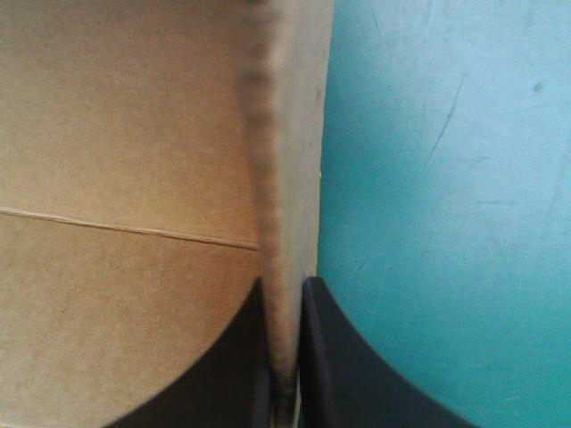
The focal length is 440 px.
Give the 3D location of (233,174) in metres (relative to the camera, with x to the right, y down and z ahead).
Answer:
(-0.021, -0.008, 0.186)

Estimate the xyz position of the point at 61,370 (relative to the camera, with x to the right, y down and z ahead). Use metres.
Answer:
(-0.093, 0.074, 0.185)

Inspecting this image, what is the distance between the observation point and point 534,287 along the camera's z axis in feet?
0.701

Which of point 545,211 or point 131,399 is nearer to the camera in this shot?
point 131,399

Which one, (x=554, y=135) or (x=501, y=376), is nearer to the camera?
(x=554, y=135)

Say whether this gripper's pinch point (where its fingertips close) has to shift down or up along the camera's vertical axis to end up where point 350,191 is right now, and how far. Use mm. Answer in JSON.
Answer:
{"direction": "up", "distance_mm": 33}

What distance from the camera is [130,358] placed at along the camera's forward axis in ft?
0.609

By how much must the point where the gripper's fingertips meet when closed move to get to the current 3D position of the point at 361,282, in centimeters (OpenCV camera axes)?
(3.9, 1.4, 10.7)

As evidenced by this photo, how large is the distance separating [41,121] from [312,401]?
0.165 m

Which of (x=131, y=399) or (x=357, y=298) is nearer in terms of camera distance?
(x=131, y=399)

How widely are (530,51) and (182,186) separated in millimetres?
163

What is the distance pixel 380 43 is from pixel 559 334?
0.165 metres

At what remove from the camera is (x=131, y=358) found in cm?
18.5

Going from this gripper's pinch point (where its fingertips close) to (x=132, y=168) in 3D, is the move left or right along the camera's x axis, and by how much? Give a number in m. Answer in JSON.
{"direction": "left", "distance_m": 0.067}

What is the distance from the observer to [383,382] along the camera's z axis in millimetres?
72

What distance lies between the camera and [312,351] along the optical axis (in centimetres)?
8.5

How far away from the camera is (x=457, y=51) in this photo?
7.81 inches

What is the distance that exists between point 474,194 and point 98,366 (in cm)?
18.3

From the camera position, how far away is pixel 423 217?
21.6 cm

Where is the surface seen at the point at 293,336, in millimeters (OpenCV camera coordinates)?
(2, 32, 99)

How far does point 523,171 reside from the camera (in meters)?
0.203

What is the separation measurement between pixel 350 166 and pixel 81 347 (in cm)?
14.5

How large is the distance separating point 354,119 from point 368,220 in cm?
5.1

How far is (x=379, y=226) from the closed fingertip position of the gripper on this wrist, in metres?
0.110

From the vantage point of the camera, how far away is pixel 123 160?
0.626 ft
